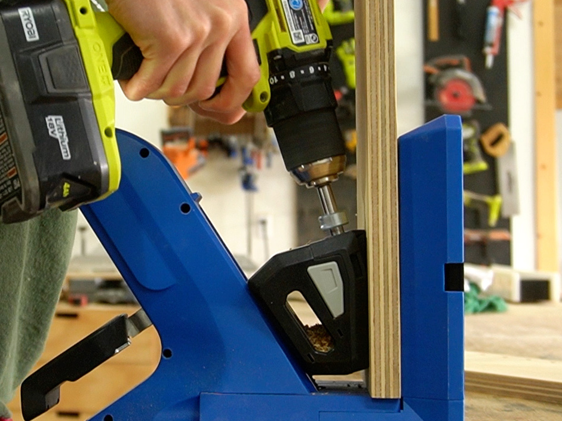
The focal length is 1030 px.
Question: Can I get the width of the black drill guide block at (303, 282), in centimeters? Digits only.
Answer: 6.2

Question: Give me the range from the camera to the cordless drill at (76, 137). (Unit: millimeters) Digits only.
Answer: 578

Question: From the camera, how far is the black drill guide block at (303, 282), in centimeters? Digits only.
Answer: 62.6

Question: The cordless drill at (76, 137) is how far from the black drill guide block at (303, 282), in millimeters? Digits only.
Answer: 164

